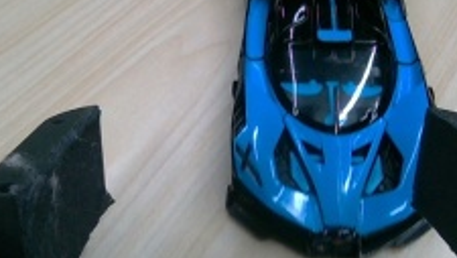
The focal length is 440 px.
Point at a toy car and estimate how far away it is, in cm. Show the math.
Location: (334, 98)
Opposite edges: (236, 80), (427, 86)
Size in the image = √((427 − 236)² + (86 − 80)²) = 191 px
Real size ≈ 6.4 cm
Depth = focal length × real size ÷ size in the image = 440 × 6.4 ÷ 191 = 14.7 cm
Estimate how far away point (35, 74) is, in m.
0.192
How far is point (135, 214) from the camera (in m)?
0.149
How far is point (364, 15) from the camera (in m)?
0.164
